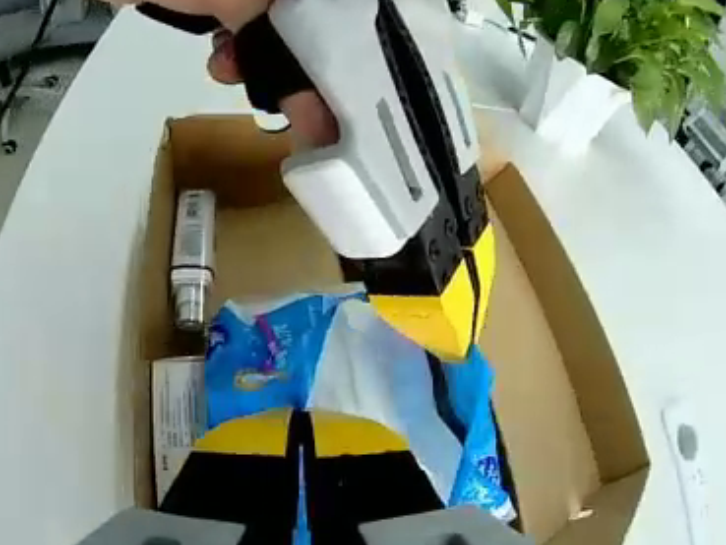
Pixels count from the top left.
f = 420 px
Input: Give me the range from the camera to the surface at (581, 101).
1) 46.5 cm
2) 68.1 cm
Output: 1
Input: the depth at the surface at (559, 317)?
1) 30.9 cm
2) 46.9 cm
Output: 1
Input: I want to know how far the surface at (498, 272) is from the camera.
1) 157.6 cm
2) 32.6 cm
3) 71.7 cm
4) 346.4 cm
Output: 2
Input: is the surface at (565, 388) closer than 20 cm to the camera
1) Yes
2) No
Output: 2
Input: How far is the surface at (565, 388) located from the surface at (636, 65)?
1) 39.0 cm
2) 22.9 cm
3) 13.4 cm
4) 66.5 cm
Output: 1
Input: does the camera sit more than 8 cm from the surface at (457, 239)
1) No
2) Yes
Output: 2
